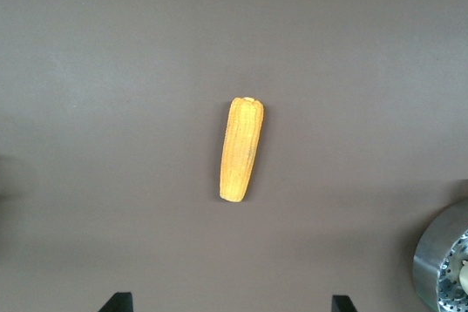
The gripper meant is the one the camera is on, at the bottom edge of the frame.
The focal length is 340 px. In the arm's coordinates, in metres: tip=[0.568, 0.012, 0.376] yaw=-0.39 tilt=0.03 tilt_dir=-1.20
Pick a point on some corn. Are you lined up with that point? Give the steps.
Corn: pixel (247, 109)
Where the gripper would land: (243, 188)
Offset right in the picture ≈ 0.008 m
Offset up in the picture ≈ 0.116 m
Picture right, in the arm's axes = (cos(yaw), sin(yaw)) = (cos(-0.39), sin(-0.39)) = (0.925, -0.380)
Picture up, in the arm's axes = (-sin(yaw), cos(yaw)) = (0.380, 0.925)
Move = offset right · picture right + offset up · picture up = 0.008 · (0.925, -0.380) + 0.116 · (0.380, 0.925) = (0.051, 0.104) m
Target = tip + move = (0.568, 0.012) + (0.051, 0.104) = (0.619, 0.116) m
Distance to move = √(0.051² + 0.104²) = 0.116 m
Lined up (within 0.02 m)? 0.116 ≥ 0.02, so no
